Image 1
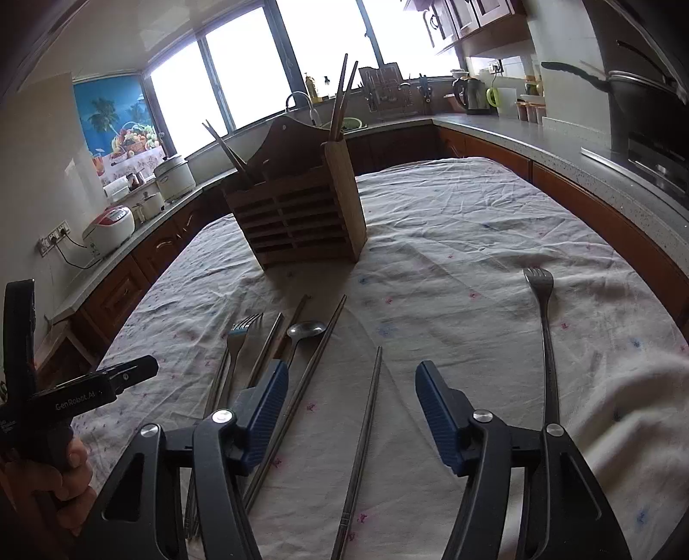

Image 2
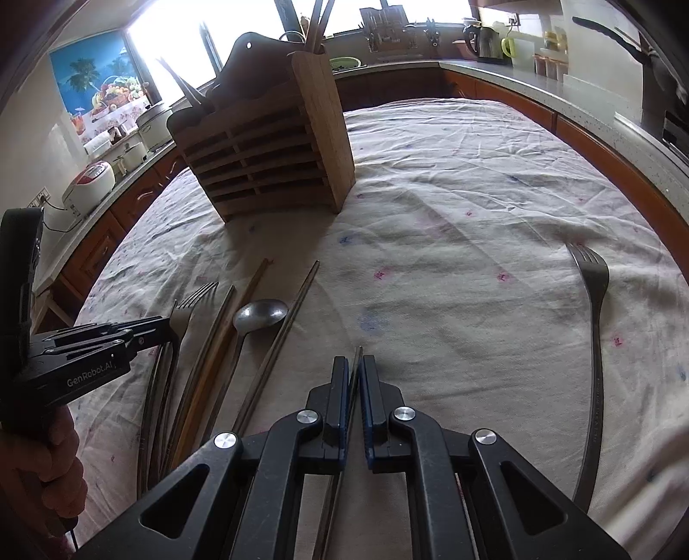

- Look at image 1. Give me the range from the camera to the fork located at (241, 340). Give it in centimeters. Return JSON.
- {"estimate_cm": 23.6}
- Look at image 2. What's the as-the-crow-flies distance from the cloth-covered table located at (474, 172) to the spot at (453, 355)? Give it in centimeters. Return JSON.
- {"estimate_cm": 18.6}
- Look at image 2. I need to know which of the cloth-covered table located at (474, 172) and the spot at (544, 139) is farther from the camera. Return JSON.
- {"estimate": "spot at (544, 139)"}
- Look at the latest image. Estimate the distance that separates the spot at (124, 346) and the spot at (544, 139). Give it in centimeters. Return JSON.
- {"estimate_cm": 49.0}
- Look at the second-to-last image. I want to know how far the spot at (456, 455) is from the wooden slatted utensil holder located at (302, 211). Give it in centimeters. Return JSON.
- {"estimate_cm": 27.3}
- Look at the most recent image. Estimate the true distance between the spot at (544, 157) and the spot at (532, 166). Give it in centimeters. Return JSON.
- {"estimate_cm": 4.3}
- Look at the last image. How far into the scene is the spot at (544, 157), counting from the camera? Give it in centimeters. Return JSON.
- {"estimate_cm": 21.5}
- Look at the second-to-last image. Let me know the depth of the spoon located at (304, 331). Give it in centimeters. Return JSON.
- {"estimate_cm": 23.1}
